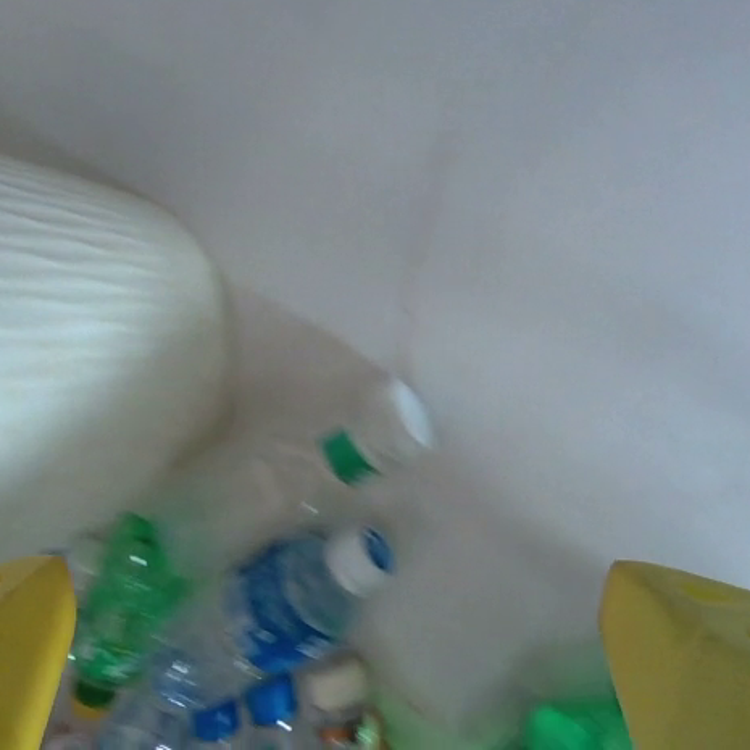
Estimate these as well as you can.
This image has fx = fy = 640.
If the arm must grab whichever item is horizontally nearer the left edge of the image, which does it take, the green bottle at (136, 592) or the white cap at (358, 555)?
Answer:
the green bottle
If the green bottle at (136, 592) is tapped gently on its left side as the camera sees it, so it shifts a bit, are the white cap at (358, 555) and the green bottle at (136, 592) closer together or further apart afterwards?
Answer:
closer together
